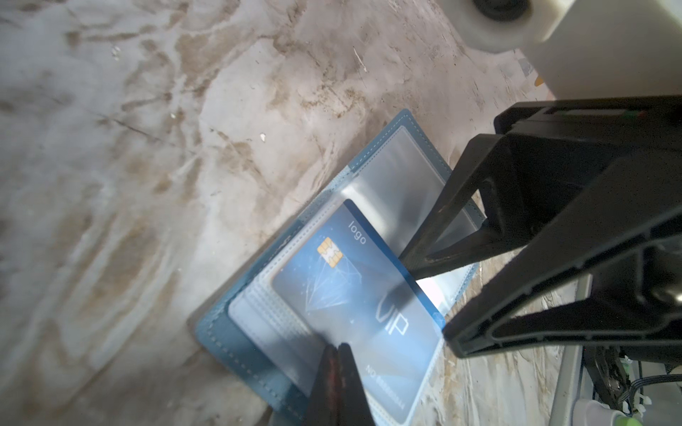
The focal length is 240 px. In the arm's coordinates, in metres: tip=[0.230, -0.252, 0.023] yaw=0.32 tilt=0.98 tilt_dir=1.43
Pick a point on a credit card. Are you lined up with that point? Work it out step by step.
Credit card: pixel (354, 295)
Spot straight below the gripper: (324, 354)
Offset right in the picture ≈ 0.006 m
Offset up in the picture ≈ 0.022 m
Picture right, in the arm's axes = (cos(yaw), sin(yaw)) = (cos(0.32), sin(0.32)) = (0.949, 0.315)
Picture up, in the arm's axes = (-sin(yaw), cos(yaw)) = (-0.315, 0.949)
Move = offset right × picture right + offset up × picture up = 0.006 × (0.949, 0.315) + 0.022 × (-0.315, 0.949) = (-0.001, 0.023) m
Target = tip + move = (0.230, -0.252) + (-0.001, 0.023) = (0.229, -0.229) m
Length of the move = √((-0.001)² + 0.023²) = 0.023 m
Lined up (within 0.02 m)? 0.023 ≥ 0.02, so no
